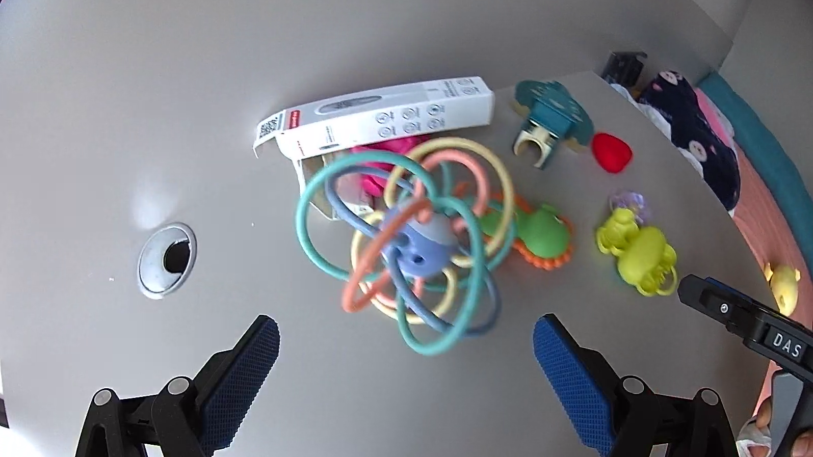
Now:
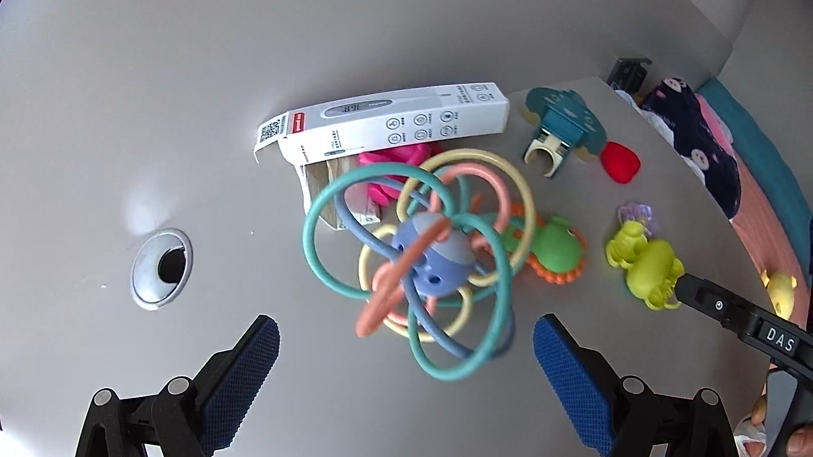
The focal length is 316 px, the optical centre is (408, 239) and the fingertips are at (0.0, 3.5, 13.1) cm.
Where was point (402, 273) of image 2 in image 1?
[381, 248]
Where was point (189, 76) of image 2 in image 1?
[190, 77]
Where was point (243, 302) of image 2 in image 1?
[245, 293]
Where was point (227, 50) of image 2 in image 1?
[225, 53]
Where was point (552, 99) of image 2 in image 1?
[538, 91]
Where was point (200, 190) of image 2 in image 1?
[203, 185]
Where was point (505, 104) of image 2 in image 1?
[490, 97]
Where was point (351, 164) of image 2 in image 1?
[345, 157]
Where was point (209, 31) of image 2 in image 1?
[208, 35]
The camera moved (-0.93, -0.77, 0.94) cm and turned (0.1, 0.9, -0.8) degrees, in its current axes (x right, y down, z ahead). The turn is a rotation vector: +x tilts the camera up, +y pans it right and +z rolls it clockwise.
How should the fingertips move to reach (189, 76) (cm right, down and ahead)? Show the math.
Match in image 1: (190, 77)
Lens distortion: too large to triangulate
Depth: about 13.6 cm
Right of the camera: about -13.1 cm
Down from the camera: about -9.8 cm
From the fingertips = (right, down, depth) - fingertips = (-13.1, -9.8, 13.6) - (0.0, 3.5, 13.1) = (-13.1, -13.3, 0.5) cm
Between the fingers? no
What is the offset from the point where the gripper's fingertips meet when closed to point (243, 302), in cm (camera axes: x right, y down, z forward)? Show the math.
Match in image 1: (245, 293)
Lens distortion: too large to triangulate
Depth: about 18.0 cm
Right of the camera: about -10.5 cm
Down from the camera: about 4.0 cm
From the fingertips = (right, down, depth) - fingertips = (-10.5, 4.0, 18.0) - (0.0, 3.5, 13.1) = (-10.5, 0.5, 4.9) cm
Between the fingers? no
